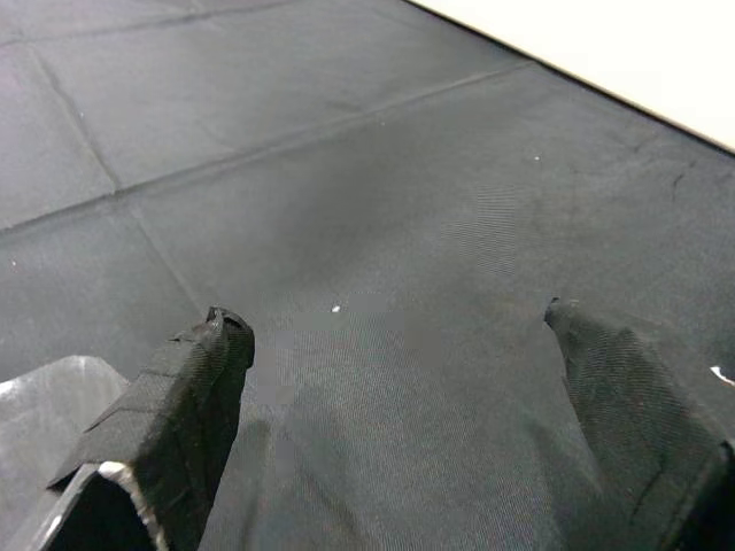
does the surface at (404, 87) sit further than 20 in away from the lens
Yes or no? no
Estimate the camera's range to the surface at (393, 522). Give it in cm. 11.7 cm
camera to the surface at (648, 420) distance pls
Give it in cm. 7.1 cm
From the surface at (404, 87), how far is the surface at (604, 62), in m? 0.122 m
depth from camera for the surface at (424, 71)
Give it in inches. 11.8 in
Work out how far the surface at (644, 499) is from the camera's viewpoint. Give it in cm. 7.1 cm
